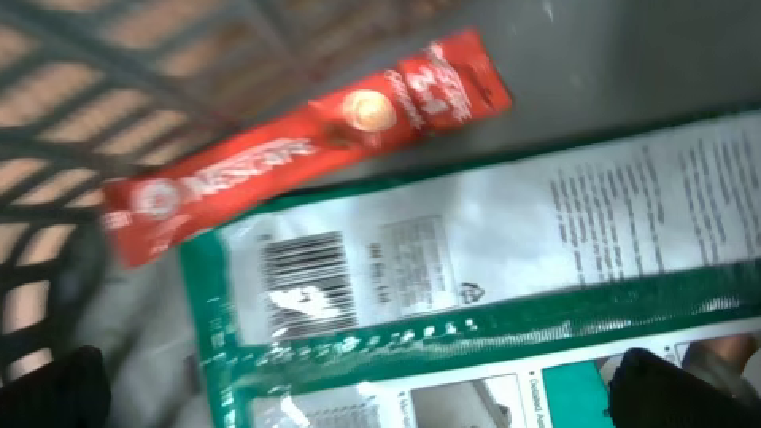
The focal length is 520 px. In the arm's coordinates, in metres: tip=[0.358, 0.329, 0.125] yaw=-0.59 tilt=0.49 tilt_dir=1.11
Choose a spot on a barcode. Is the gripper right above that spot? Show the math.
Barcode: at (312, 304)
Spot straight below the gripper: (377, 292)
Offset right in the picture ≈ -0.025 m
Offset up in the picture ≈ -0.004 m
Picture right, in the arm's axes = (cos(yaw), sin(yaw)) = (cos(-0.59), sin(-0.59)) = (0.831, -0.556)
Picture up, in the arm's axes = (-sin(yaw), cos(yaw)) = (0.556, 0.831)
Move = offset right * picture right + offset up * picture up = -0.025 * (0.831, -0.556) + (-0.004) * (0.556, 0.831) = (-0.023, 0.011) m
Goal = tip + move = (0.358, 0.329) + (-0.023, 0.011) = (0.335, 0.340) m
Length of the move = sqrt((-0.023)^2 + 0.011^2) = 0.025 m
Lined up (within 0.02 m)? 0.025 >= 0.02, so no
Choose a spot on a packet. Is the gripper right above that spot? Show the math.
Packet: at (420, 99)
Spot straight below the gripper: (377, 292)
Offset right in the picture ≈ 0.016 m
Offset up in the picture ≈ 0.073 m
Picture right, in the arm's axes = (cos(yaw), sin(yaw)) = (cos(-0.59), sin(-0.59)) = (0.831, -0.556)
Picture up, in the arm's axes = (-sin(yaw), cos(yaw)) = (0.556, 0.831)
Move = offset right * picture right + offset up * picture up = 0.016 * (0.831, -0.556) + 0.073 * (0.556, 0.831) = (0.054, 0.052) m
Goal = tip + move = (0.358, 0.329) + (0.054, 0.052) = (0.412, 0.381) m
Length of the move = sqrt(0.054^2 + 0.052^2) = 0.075 m
Lined up (within 0.02 m)? 0.075 >= 0.02, so no
